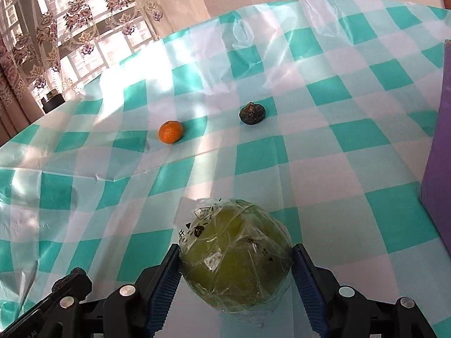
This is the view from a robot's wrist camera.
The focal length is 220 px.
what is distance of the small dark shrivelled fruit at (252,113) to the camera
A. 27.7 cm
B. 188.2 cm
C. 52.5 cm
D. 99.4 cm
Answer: A
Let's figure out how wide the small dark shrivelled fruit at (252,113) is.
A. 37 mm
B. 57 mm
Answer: A
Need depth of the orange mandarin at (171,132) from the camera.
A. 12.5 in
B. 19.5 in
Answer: A
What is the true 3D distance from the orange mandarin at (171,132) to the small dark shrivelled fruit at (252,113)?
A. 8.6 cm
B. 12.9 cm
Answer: B
